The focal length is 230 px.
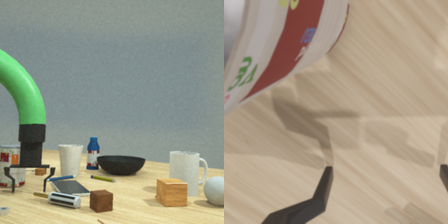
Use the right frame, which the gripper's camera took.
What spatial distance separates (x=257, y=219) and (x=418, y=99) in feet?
0.482

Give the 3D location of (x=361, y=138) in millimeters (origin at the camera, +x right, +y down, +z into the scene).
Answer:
(16, 17, 144)

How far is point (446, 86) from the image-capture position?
12.6cm

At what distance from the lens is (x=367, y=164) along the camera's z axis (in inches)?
5.92

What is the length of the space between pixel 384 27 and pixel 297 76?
5.7 centimetres

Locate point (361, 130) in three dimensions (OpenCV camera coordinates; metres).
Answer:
(0.016, 0.012, 0.143)

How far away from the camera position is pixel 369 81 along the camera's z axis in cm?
13.1

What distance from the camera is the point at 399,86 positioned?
13.0 cm

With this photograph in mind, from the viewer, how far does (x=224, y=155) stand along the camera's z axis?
0.162 metres

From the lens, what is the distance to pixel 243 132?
15.4 centimetres

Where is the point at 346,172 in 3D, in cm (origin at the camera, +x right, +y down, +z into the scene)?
(0.8, 4.1, 15.5)

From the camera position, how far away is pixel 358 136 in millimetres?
144

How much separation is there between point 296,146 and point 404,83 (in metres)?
0.080

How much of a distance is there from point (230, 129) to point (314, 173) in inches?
2.38

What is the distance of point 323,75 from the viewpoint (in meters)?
0.134

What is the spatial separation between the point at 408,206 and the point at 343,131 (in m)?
0.075

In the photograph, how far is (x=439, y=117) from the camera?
132 mm
